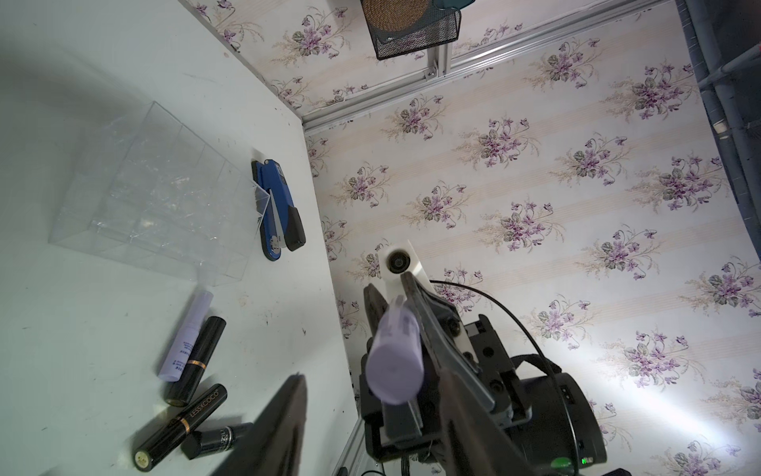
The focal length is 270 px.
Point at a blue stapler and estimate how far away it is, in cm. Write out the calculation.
Position in the image: (281, 229)
Endpoints: (273, 160), (284, 245)
Apparent size = √((284 − 273)² + (245 − 160)²) = 86 px
True size ≈ 13.5 cm
Depth = focal length × true size ÷ apparent size = 270 × 13.5 ÷ 86 = 42.4 cm
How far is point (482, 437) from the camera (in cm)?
6.6
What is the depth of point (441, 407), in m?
0.096
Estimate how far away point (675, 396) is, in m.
0.600
